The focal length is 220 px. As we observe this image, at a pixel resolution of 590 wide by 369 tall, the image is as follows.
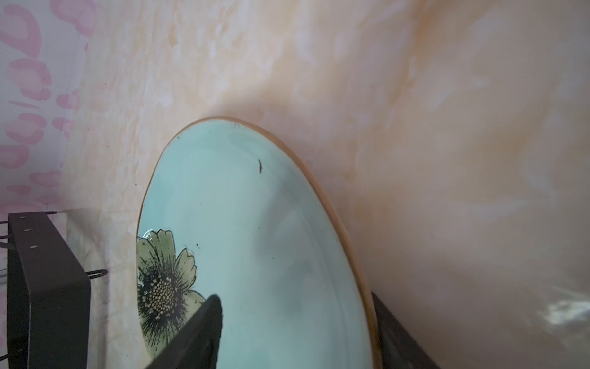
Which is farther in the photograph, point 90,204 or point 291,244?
point 90,204

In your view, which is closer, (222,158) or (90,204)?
(222,158)

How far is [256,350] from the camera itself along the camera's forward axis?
120 mm

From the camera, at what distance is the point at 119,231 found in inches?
10.41

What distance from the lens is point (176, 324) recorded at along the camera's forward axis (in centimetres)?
16.5

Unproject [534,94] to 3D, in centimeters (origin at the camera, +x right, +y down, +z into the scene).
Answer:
(7.4, -2.6, 6.8)

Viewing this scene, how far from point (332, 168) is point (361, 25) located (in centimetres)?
6.2

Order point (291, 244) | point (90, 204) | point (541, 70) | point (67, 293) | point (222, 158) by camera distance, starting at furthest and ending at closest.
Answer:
point (90, 204), point (67, 293), point (222, 158), point (291, 244), point (541, 70)

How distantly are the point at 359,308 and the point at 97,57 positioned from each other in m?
0.453

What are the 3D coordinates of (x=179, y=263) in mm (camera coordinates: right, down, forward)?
(-91, 58, 167)

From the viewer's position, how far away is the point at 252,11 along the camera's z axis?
136mm

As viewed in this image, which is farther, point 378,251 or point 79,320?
point 79,320

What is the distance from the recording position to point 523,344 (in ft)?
0.229

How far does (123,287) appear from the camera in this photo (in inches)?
10.26

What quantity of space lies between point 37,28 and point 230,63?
0.424m

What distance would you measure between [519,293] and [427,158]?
4.9 centimetres

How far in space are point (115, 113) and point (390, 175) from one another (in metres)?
0.336

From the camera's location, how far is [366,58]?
9.6 centimetres

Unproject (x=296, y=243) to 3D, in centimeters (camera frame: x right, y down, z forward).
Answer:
(0.1, 2.7, 10.4)

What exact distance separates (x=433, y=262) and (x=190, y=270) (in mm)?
155

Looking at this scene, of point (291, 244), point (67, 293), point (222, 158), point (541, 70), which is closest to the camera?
point (541, 70)

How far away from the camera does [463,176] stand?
78 millimetres

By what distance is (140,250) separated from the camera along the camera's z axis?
18.9 centimetres
